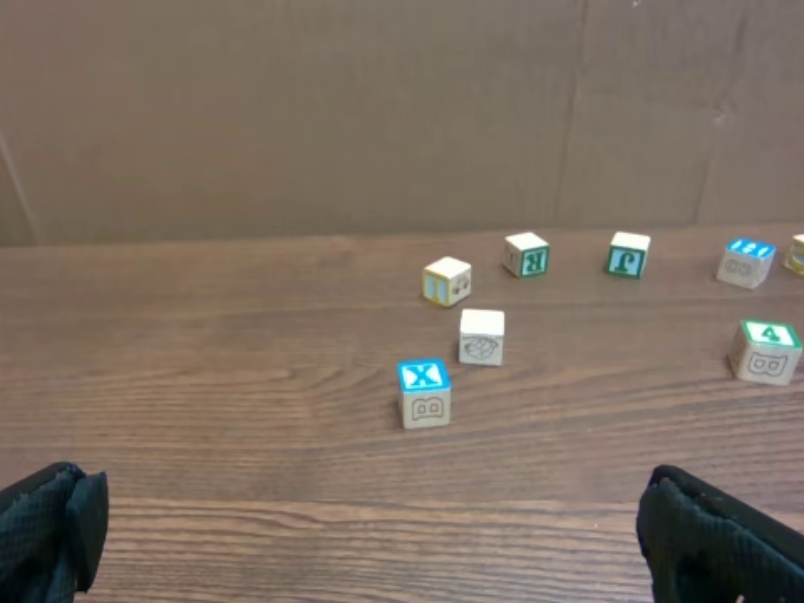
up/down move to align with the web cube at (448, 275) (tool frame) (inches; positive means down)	4
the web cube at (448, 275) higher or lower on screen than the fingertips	higher
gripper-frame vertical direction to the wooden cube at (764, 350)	down
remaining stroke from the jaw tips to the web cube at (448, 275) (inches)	14
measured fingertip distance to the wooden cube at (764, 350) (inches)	15
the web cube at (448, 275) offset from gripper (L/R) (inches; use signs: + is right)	3
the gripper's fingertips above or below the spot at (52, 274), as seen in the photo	below
